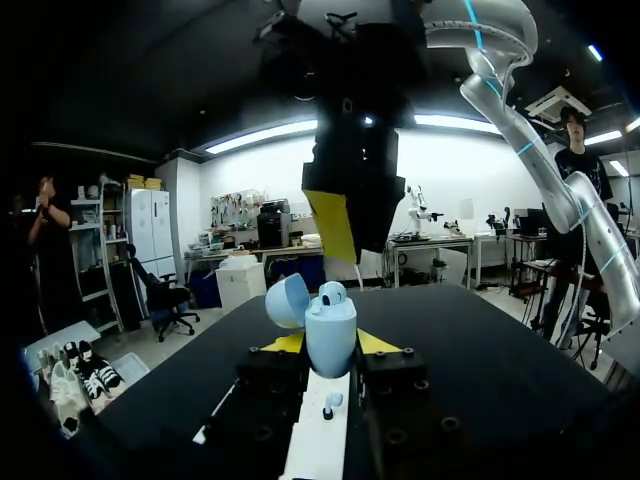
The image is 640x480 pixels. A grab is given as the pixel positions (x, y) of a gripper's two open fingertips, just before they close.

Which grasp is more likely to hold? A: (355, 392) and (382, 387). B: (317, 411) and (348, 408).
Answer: B

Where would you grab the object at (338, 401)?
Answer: [[308, 412], [358, 408]]

